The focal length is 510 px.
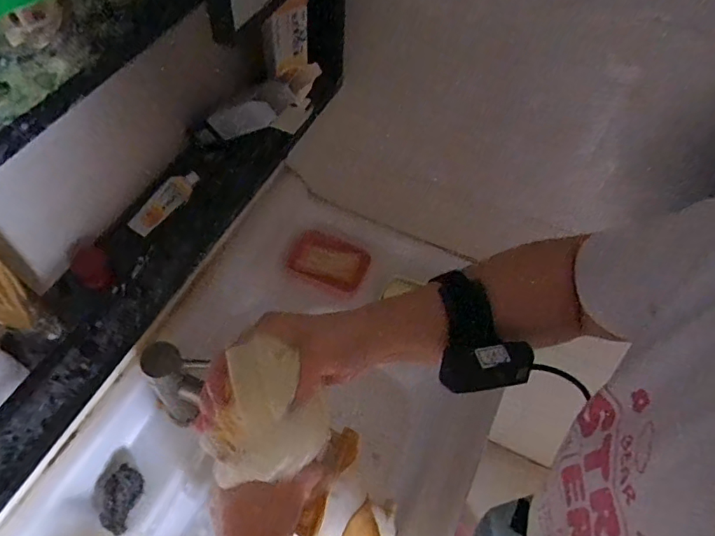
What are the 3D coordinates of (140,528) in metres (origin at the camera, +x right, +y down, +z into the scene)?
(-0.276, 0.331, 0.644)

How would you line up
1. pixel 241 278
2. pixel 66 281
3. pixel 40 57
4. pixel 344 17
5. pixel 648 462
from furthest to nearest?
pixel 241 278
pixel 344 17
pixel 66 281
pixel 40 57
pixel 648 462

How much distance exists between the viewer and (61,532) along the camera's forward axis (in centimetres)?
60.3

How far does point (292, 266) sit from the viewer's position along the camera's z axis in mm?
843

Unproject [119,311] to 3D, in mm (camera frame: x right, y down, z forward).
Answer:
(-216, 40, 460)

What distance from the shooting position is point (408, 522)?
796mm

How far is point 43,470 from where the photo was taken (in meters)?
0.60

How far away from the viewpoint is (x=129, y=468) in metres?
0.66

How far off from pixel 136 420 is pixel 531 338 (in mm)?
526

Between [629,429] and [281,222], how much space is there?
25.29 inches

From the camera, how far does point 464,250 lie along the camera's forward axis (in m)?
0.83

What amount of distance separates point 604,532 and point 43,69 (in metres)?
0.44

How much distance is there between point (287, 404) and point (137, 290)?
21.7 cm

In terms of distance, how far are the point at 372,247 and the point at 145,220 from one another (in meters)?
0.43

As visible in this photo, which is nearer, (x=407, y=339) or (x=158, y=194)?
(x=407, y=339)

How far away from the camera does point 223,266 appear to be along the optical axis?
76.7cm

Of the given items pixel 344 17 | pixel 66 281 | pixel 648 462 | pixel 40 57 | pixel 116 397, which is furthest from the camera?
pixel 116 397

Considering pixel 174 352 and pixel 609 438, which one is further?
pixel 174 352

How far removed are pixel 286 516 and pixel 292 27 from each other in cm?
49.6

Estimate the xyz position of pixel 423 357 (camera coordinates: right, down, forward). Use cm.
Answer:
(5.3, 7.2, 41.0)

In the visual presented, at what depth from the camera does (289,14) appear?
1.838ft

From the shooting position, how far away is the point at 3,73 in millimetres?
291
